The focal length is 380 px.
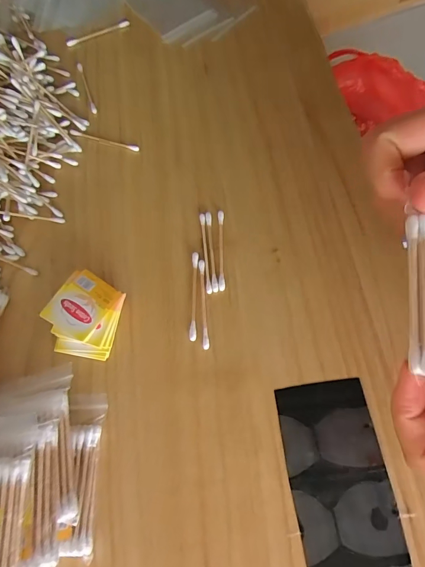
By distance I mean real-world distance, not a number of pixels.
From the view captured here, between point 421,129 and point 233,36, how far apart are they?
324 millimetres

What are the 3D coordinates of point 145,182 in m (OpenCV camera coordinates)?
(-0.060, -0.091, 0.343)

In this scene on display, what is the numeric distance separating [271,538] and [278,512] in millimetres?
15

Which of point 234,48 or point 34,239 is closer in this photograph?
point 34,239

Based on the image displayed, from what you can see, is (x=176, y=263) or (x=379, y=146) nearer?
(x=379, y=146)

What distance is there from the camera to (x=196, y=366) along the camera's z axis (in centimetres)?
27.5

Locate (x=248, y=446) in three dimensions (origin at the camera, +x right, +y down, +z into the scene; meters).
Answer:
(0.024, 0.108, 0.252)

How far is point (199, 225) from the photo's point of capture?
1.048 ft

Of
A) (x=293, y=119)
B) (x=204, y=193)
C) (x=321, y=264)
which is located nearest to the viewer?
(x=321, y=264)

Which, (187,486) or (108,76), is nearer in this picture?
(187,486)

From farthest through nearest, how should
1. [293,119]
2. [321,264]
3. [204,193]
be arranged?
[293,119] > [204,193] > [321,264]

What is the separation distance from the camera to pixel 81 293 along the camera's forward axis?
280 mm

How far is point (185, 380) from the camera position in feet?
0.89

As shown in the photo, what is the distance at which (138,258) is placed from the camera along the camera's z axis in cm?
31.2

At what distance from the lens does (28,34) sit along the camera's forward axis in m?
0.43

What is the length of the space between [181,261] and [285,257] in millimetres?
83

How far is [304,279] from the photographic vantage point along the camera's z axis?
0.979 feet

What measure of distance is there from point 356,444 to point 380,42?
4.354 ft

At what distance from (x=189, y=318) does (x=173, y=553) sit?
0.488 ft

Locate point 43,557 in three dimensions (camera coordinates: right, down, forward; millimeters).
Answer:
(-86, 140, 195)

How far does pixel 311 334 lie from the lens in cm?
28.0

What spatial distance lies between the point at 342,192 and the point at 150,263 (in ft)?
0.57

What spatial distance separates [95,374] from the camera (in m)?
0.28
